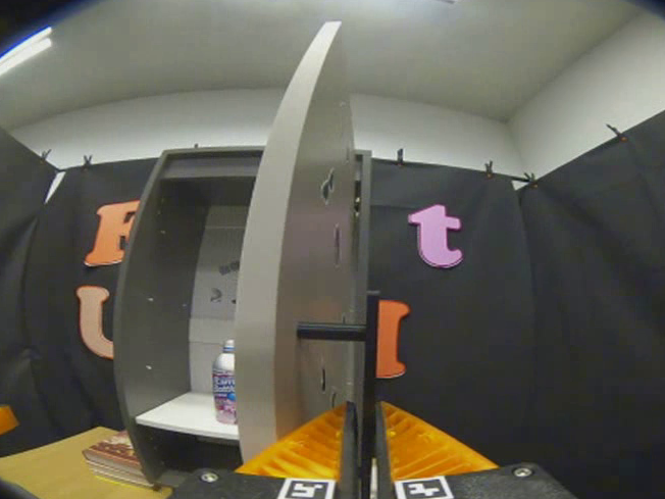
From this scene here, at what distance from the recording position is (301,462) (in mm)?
78

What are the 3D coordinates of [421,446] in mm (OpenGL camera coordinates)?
(31, -79, -86)

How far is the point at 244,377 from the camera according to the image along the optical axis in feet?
0.356

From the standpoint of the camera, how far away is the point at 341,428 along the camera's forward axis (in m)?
0.108

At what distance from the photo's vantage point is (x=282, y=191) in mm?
142

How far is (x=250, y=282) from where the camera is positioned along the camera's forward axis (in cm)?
12.3

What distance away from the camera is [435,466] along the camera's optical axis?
0.070 meters

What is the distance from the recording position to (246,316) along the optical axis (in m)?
0.118

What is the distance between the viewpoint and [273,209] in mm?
138

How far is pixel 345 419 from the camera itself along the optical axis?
0.377 feet
